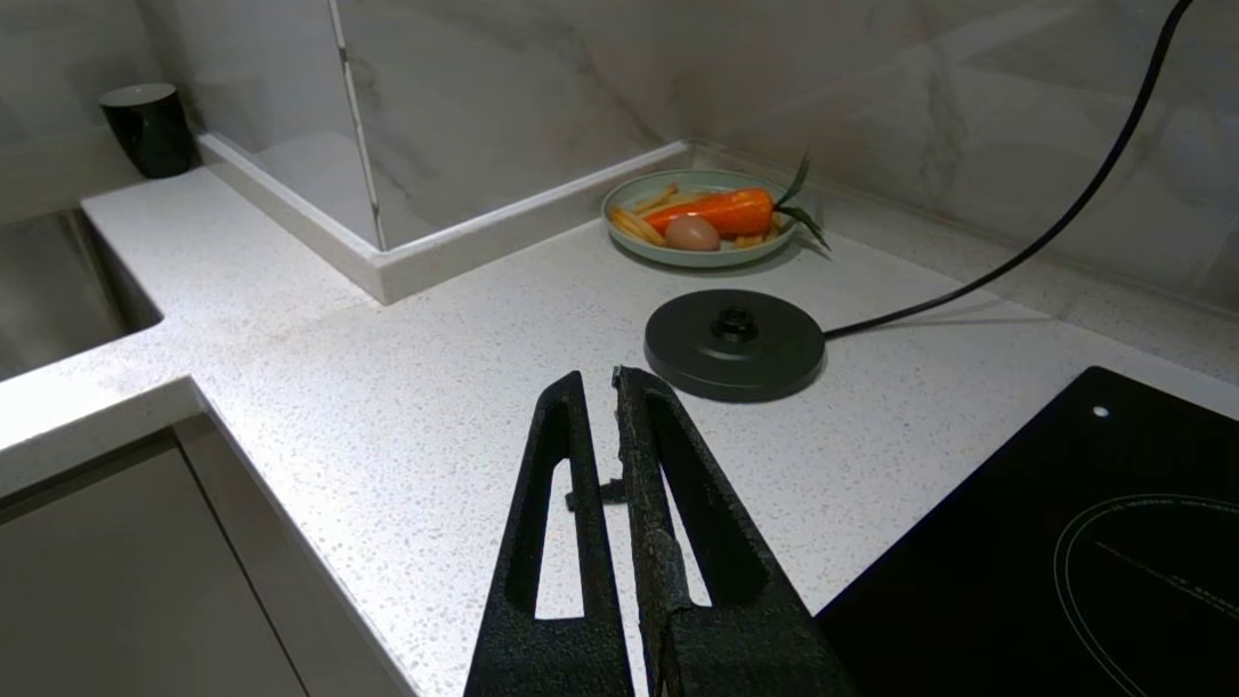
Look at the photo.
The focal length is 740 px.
The estimated width of the small black cup is 88 millimeters.
